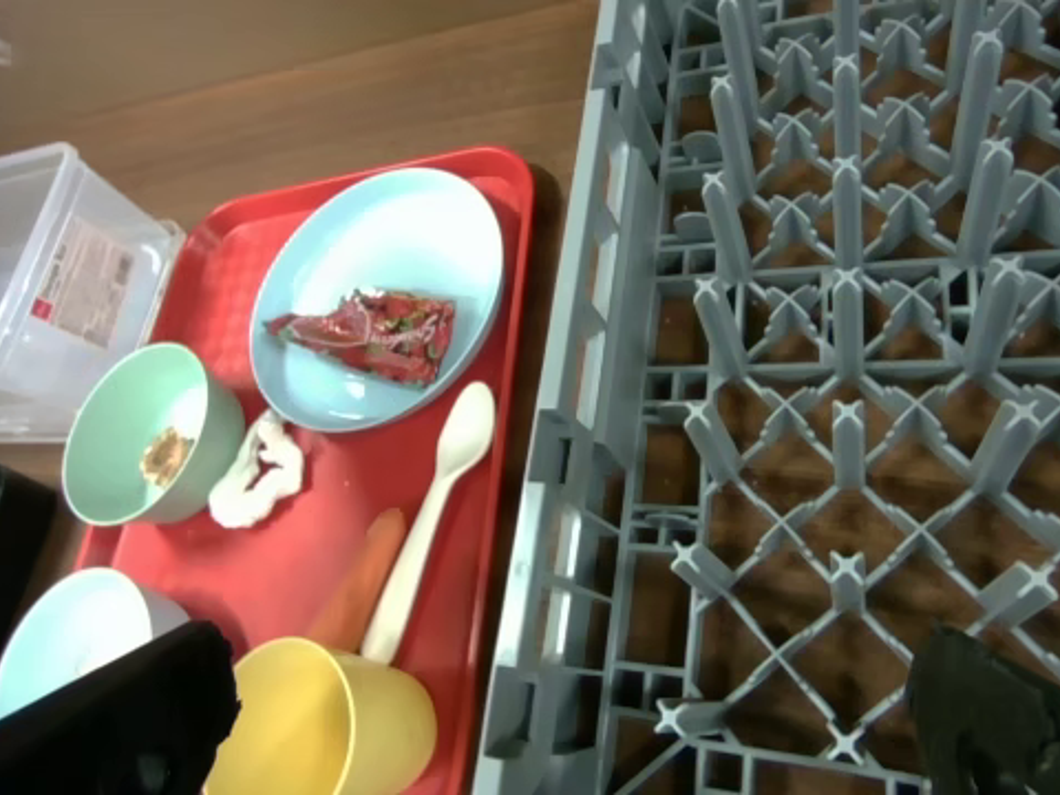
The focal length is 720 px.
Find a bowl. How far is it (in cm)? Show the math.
Location: (403, 235)
Edges: (273, 407), (482, 198)
Size in the image = sqrt((482 - 273)^2 + (407 - 198)^2) = 296 px
Real size: about 18.3 cm
Distance from the camera = focal length * real size / size in the image = 720 * 18.3 / 296 = 44.5 cm
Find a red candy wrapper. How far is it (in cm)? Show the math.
Location: (387, 332)
Edges: (351, 368), (366, 292)
Size in the image = sqrt((366 - 351)^2 + (368 - 292)^2) = 77 px
Real size: about 4.8 cm
Distance from the camera = focal length * real size / size in the image = 720 * 4.8 / 77 = 44.9 cm
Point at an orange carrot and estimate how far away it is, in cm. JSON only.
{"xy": [343, 619], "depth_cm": 36.5}
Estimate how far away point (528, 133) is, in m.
0.479
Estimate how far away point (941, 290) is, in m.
0.325
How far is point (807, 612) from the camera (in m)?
0.309
